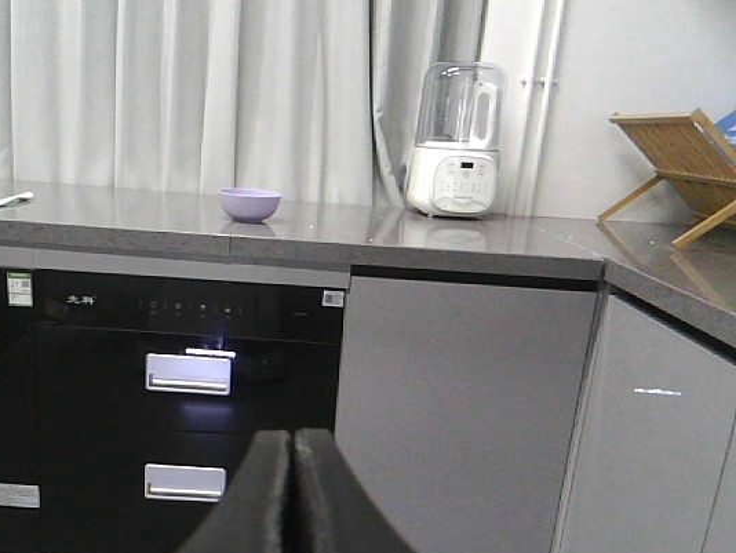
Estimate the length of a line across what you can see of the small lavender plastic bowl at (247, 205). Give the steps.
Physical span ≈ 11.8 cm
Edge pixels: (221, 205), (279, 205)
Span in the image = 279 − 221 = 58 px
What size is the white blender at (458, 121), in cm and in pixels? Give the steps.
Physical span ≈ 36.4 cm
Edge pixels: (447, 216), (465, 64)
Span in the image = √((465 − 447)² + (216 − 64)²) = 153 px
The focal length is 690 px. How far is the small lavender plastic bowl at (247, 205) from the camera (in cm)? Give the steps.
Depth = focal length × physical span / span in the image = 690 × 11.8 / 58 = 140.4 cm
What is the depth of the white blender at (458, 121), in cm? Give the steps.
Depth = focal length × physical span / span in the image = 690 × 36.4 / 153 = 164.2 cm
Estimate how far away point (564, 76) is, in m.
1.779
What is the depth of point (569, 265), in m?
1.265
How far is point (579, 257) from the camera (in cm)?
126.9
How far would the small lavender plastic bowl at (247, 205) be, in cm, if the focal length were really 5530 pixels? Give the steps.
Depth = focal length × physical span / span in the image = 5530 × 11.8 / 58 = 1125.1 cm
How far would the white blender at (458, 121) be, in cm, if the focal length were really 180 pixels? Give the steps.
Depth = focal length × physical span / span in the image = 180 × 36.4 / 153 = 42.8 cm
